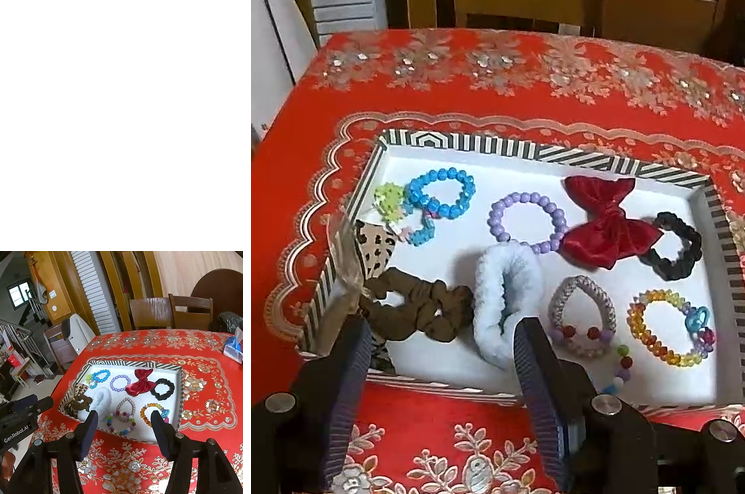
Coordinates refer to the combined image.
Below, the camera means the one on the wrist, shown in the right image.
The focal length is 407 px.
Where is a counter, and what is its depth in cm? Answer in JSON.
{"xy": [578, 92], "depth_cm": 48.0}
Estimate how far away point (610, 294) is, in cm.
30.1
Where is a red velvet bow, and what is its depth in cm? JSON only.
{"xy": [604, 223], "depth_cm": 32.5}
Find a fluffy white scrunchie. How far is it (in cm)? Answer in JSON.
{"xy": [505, 302], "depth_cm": 26.4}
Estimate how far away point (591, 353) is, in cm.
27.0
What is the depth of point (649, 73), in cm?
52.2
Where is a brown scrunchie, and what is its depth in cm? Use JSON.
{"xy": [413, 309], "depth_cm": 28.1}
